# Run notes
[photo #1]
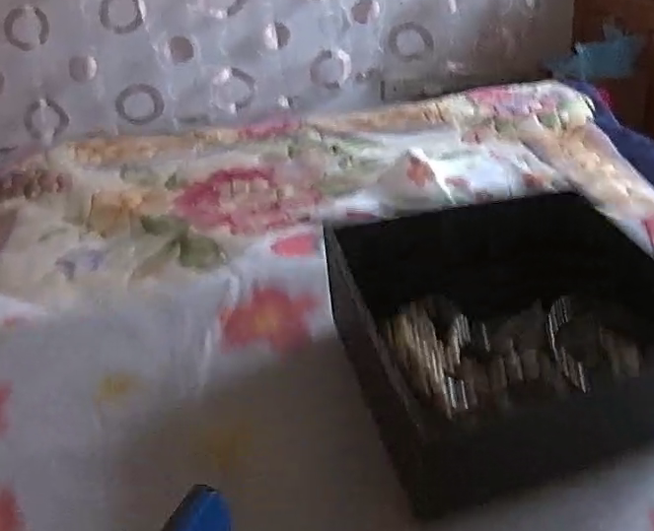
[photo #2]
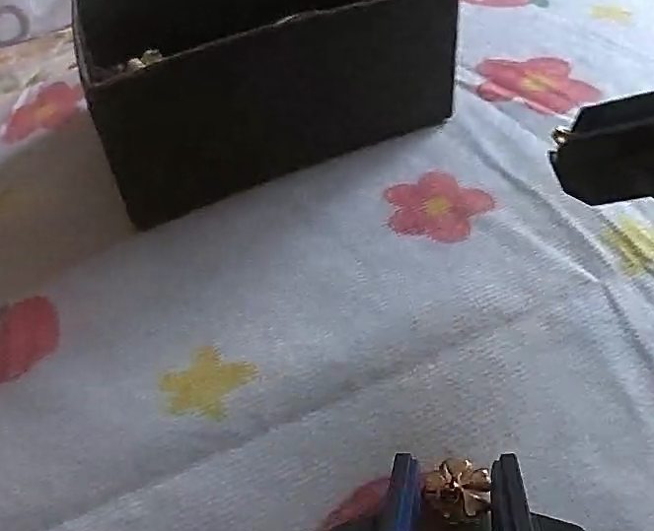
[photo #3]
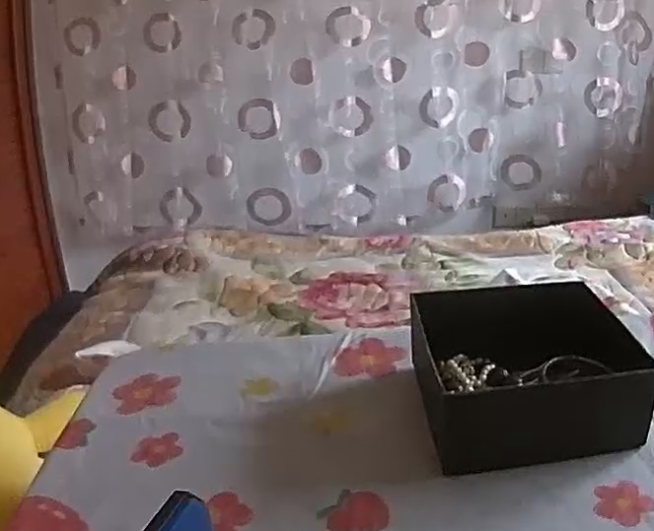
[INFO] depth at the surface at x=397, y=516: 0.3 metres
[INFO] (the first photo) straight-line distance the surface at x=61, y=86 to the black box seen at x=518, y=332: 2.0 metres
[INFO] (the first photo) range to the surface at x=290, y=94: 2.0 metres
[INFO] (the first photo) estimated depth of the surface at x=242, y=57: 1.9 metres
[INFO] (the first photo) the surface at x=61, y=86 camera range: 1.8 metres
